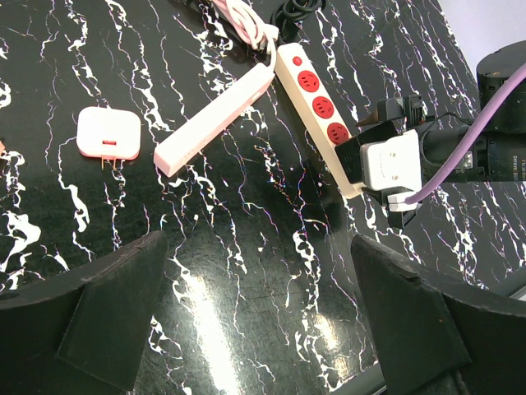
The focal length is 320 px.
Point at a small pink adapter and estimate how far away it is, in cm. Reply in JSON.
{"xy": [108, 132], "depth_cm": 35.7}
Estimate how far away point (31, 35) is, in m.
0.37
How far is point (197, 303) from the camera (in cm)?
36.3
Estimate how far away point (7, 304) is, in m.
0.06
